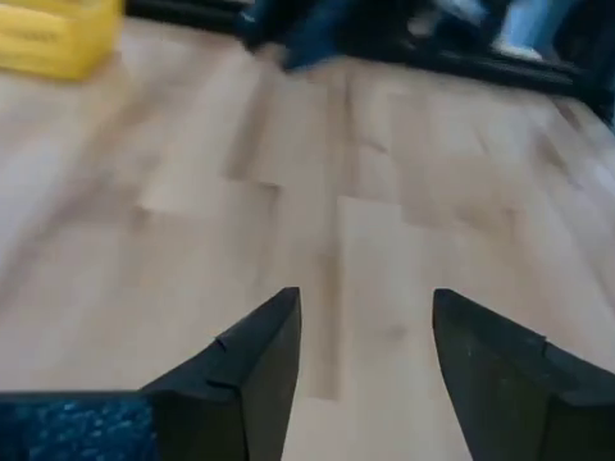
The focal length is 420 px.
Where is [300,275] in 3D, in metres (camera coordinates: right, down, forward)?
(-0.004, 0.027, 0.243)

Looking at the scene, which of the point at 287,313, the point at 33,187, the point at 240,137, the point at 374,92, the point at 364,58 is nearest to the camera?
the point at 287,313

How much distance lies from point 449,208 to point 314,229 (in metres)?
0.110

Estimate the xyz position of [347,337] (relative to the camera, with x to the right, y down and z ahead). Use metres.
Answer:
(0.021, 0.056, 0.216)

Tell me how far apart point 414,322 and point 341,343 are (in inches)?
1.81

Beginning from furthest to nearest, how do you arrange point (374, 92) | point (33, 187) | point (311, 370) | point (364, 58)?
1. point (364, 58)
2. point (374, 92)
3. point (33, 187)
4. point (311, 370)

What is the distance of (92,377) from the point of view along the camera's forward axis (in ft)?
0.609

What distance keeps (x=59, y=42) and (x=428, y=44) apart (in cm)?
38.8

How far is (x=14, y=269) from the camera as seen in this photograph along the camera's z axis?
0.728 feet

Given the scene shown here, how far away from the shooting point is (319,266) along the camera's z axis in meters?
0.250

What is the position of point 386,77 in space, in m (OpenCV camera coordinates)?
(0.091, -0.175, 0.472)

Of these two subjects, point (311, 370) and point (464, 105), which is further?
point (464, 105)

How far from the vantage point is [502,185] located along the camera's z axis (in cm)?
34.4

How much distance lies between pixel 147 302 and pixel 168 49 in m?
0.329

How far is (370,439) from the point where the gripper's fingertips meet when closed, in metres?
0.102

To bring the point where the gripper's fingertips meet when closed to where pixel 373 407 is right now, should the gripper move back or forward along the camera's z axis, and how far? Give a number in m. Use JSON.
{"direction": "forward", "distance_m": 0.081}

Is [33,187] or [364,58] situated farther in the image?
[364,58]

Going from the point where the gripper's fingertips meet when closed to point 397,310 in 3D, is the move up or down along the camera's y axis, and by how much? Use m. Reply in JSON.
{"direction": "down", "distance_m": 0.025}

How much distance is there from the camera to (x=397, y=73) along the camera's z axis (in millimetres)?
486

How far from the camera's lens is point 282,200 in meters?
0.290

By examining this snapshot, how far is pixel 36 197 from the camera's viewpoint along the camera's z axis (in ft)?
0.857

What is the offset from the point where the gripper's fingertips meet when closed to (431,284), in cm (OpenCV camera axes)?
(6.0, 1.3, 14.2)

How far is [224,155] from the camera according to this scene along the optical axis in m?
0.320

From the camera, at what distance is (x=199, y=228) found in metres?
0.260

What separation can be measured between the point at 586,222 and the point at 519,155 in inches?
3.71

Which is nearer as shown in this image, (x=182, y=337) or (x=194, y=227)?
(x=182, y=337)

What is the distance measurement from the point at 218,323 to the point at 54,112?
238 mm
